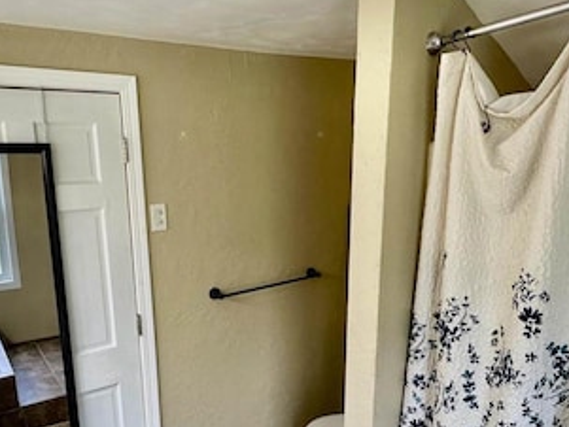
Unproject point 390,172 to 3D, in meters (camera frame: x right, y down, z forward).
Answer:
(0.28, -0.10, 1.37)

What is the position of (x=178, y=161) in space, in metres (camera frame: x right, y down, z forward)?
(-0.44, -0.20, 1.99)

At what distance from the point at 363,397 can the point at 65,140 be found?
4.42ft

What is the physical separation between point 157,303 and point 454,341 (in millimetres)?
1185

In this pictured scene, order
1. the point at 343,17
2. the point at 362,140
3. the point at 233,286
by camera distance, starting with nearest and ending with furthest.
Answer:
the point at 362,140
the point at 343,17
the point at 233,286

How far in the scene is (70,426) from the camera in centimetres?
178

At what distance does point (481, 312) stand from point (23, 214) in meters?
1.50

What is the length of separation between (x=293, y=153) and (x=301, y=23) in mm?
666

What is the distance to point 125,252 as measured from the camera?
1.87 meters

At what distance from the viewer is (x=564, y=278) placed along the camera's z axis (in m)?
1.19

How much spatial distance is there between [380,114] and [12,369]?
1.53 m

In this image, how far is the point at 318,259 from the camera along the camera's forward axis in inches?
100

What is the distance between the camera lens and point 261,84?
222cm

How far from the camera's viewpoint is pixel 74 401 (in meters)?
1.78

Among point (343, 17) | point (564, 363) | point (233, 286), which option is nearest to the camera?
point (564, 363)

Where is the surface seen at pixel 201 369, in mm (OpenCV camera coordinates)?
(-393, 730, 2136)

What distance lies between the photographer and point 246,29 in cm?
185

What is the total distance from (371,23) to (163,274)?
47.6 inches

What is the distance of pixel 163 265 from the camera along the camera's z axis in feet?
6.50

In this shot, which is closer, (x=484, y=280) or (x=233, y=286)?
(x=484, y=280)

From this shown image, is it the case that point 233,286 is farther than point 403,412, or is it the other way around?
point 233,286

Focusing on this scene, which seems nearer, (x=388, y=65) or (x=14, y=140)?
(x=388, y=65)

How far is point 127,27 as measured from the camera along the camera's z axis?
5.75 feet
